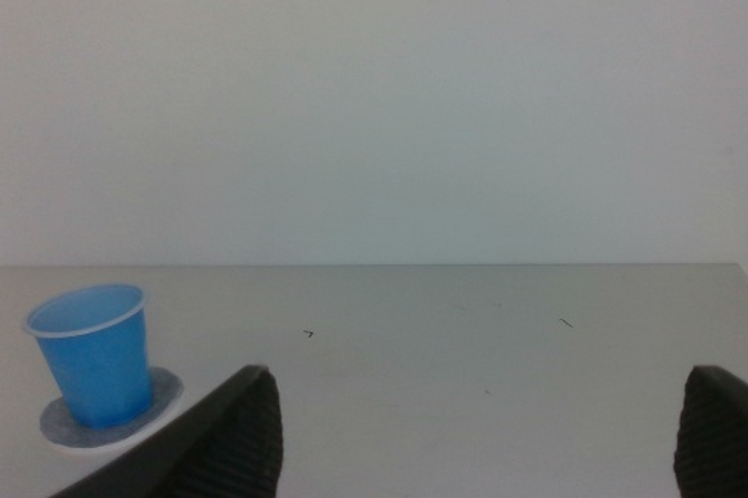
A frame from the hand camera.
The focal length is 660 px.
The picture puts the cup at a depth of 402 millimetres.
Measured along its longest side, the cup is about 92 millimetres.
